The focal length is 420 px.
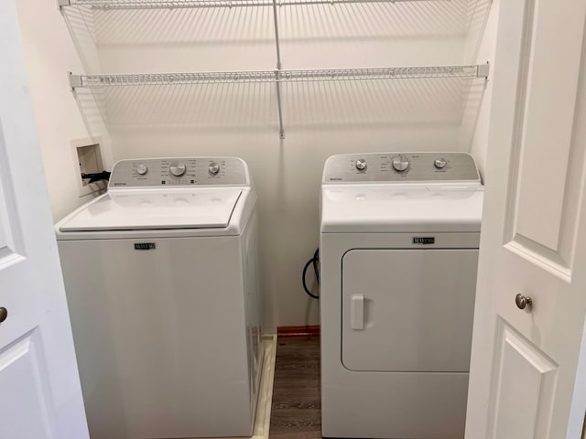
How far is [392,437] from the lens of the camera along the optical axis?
178 centimetres

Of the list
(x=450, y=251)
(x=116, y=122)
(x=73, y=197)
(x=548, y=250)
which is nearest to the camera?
(x=548, y=250)

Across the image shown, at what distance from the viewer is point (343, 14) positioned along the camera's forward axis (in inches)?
85.0

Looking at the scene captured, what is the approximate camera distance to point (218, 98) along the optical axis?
7.45ft

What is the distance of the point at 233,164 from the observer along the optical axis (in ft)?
6.90

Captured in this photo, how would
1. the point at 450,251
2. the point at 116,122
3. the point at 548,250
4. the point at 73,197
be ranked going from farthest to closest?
the point at 116,122, the point at 73,197, the point at 450,251, the point at 548,250

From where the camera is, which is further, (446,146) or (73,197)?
(446,146)

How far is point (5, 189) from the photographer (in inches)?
33.1

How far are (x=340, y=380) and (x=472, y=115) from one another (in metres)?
1.42

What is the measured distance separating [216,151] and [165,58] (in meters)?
0.54

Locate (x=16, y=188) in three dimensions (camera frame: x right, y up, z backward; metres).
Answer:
(-0.56, 0.06, -0.86)

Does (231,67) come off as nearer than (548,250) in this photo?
No

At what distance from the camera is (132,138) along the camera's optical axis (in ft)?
7.63

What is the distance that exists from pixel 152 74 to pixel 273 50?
626 mm

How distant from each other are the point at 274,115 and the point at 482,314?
157 cm

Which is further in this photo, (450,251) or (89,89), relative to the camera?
(89,89)

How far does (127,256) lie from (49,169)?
58cm

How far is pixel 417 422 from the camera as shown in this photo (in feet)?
5.73

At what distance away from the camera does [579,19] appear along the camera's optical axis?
69 centimetres

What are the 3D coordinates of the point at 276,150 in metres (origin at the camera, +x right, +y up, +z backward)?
(-0.09, 0.38, -2.33)

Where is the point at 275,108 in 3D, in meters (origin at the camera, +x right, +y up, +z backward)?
(-0.10, 0.60, -2.28)

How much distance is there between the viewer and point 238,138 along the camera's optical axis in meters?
2.32

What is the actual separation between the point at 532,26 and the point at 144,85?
1919 mm
